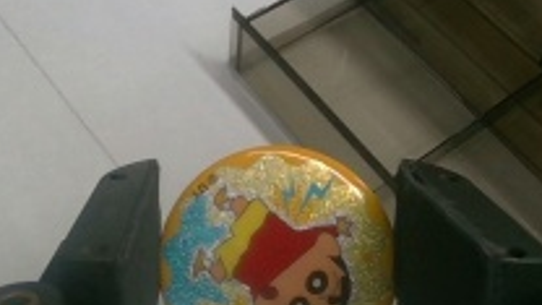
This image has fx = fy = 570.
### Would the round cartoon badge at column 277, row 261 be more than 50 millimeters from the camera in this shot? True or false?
True

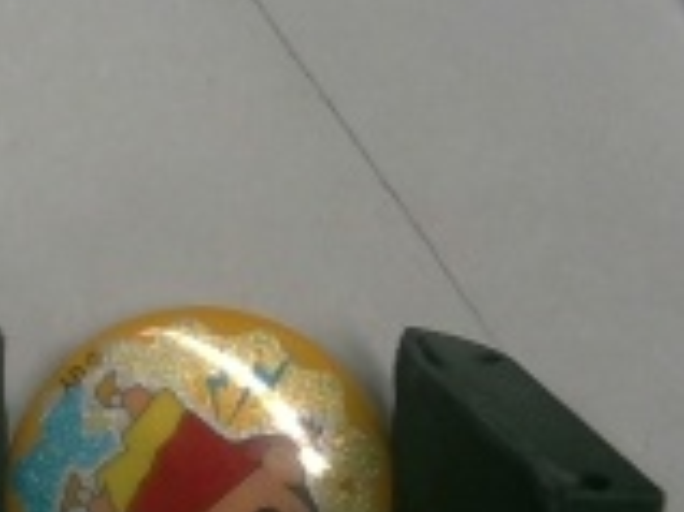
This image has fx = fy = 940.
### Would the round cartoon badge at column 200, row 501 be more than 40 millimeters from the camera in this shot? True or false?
True

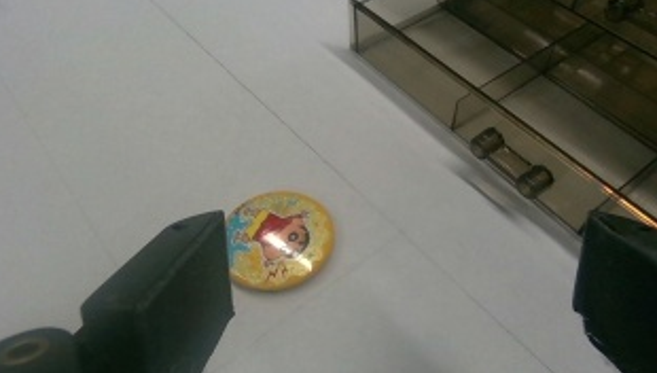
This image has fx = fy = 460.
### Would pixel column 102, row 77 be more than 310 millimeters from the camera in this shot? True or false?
False

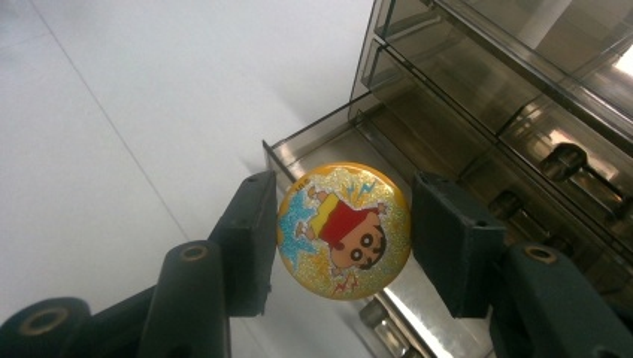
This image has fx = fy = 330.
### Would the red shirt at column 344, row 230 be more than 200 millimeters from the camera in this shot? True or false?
False

